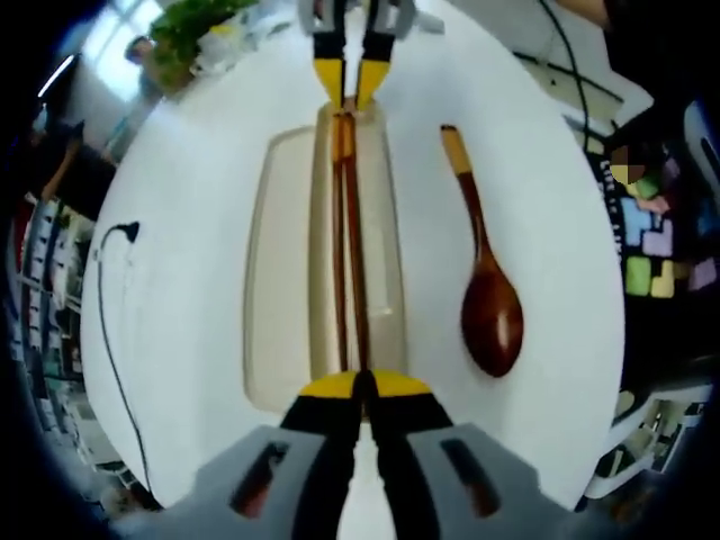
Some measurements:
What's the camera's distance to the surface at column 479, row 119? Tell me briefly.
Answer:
Along the camera's viewing axis, the surface at column 479, row 119 is 16.8cm out.
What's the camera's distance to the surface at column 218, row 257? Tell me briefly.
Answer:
Along the camera's viewing axis, the surface at column 218, row 257 is 18.2cm out.
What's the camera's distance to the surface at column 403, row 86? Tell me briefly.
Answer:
Along the camera's viewing axis, the surface at column 403, row 86 is 19.7cm out.
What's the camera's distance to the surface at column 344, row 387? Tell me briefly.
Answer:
Along the camera's viewing axis, the surface at column 344, row 387 is 9.1cm out.
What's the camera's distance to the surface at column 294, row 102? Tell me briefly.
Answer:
Along the camera's viewing axis, the surface at column 294, row 102 is 22.2cm out.
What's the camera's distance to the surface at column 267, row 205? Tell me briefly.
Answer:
Along the camera's viewing axis, the surface at column 267, row 205 is 18.3cm out.
